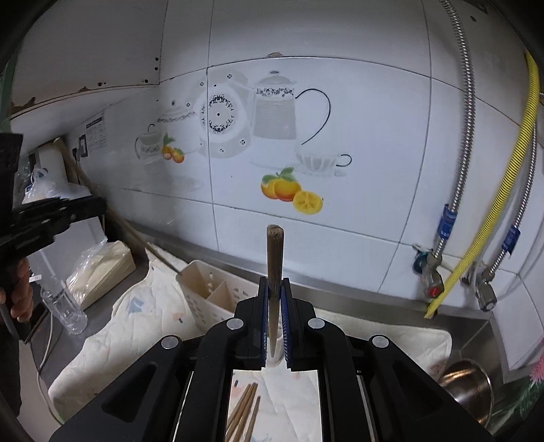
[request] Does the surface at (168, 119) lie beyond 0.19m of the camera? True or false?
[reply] True.
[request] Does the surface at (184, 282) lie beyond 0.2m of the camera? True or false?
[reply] True.
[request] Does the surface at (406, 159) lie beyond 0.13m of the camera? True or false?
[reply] True.
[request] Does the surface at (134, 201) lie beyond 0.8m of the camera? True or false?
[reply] False.
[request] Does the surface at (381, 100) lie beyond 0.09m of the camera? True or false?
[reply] True.
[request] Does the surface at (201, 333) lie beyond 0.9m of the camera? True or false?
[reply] False.
